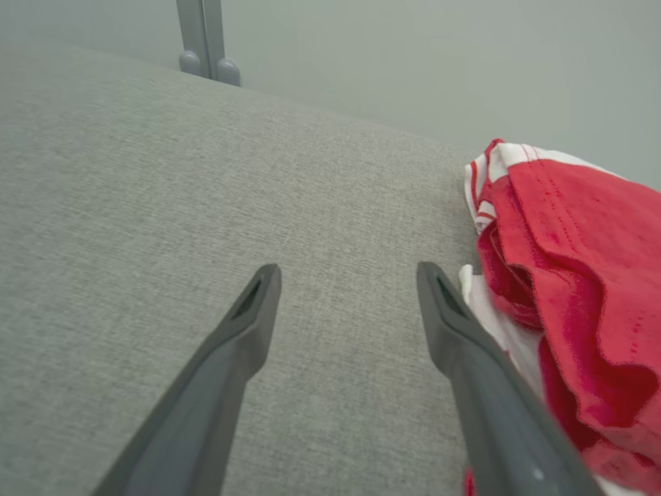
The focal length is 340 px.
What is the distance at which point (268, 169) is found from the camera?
21.5 cm

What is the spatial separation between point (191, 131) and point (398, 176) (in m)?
0.143

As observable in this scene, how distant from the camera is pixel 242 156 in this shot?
0.720 feet

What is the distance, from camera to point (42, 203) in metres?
0.167

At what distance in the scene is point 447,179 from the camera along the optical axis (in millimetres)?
245

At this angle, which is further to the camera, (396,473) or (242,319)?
(396,473)

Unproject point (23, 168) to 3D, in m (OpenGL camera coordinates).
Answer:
(-0.165, 0.043, -0.179)

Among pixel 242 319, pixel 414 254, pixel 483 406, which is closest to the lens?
pixel 483 406

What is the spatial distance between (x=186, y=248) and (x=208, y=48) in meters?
0.557

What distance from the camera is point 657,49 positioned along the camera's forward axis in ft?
1.451

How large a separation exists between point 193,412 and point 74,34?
2.684 ft

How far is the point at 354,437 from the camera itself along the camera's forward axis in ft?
0.416

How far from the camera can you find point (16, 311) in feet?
0.435

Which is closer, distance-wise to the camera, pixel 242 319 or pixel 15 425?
pixel 242 319

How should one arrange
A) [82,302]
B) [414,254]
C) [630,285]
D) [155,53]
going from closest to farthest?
[630,285], [82,302], [414,254], [155,53]

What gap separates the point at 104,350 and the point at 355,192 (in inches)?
6.01

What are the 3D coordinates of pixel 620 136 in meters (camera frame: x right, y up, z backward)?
(0.480, 0.184, -0.542)

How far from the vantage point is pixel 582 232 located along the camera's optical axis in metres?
0.141

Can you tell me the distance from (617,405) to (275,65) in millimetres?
630

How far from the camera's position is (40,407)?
115 millimetres

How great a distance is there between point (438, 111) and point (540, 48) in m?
0.165

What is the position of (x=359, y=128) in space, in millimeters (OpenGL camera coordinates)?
(23, 96, -275)

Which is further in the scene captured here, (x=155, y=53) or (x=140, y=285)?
(x=155, y=53)
